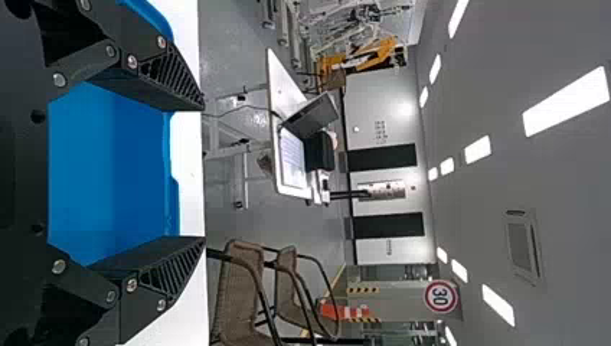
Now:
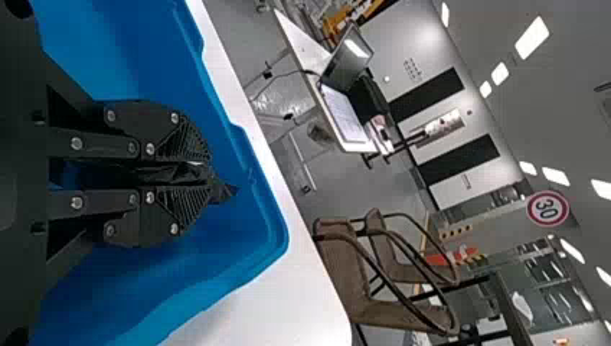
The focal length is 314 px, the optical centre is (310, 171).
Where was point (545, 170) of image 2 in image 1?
[453, 262]
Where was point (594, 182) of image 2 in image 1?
[484, 287]
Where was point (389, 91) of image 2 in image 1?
[354, 141]
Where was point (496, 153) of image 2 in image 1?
[422, 232]
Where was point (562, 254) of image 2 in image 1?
[443, 340]
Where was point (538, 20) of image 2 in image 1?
[485, 138]
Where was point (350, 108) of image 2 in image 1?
[301, 155]
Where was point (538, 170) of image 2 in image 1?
[448, 260]
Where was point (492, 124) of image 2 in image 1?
[427, 206]
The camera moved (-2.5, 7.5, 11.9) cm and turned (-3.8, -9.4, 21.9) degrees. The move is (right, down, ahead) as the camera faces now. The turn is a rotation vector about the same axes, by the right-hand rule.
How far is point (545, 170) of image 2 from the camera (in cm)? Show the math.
Same point in image 1: (453, 262)
Lens distortion: small
Corrected for the turn = (453, 262) rotated by (3.8, 9.4, -21.9) degrees = (540, 173)
Disparity in x = 540 - 545 = -5 px, too small to triangulate
Estimated depth ~ 673.6 cm
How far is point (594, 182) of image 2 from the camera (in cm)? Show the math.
Same point in image 1: (484, 287)
Lens distortion: small
Corrected for the turn = (484, 287) rotated by (3.8, 9.4, -21.9) degrees = (586, 186)
Disparity in x = 586 - 594 = -8 px, too small to triangulate
Estimated depth ~ 468.1 cm
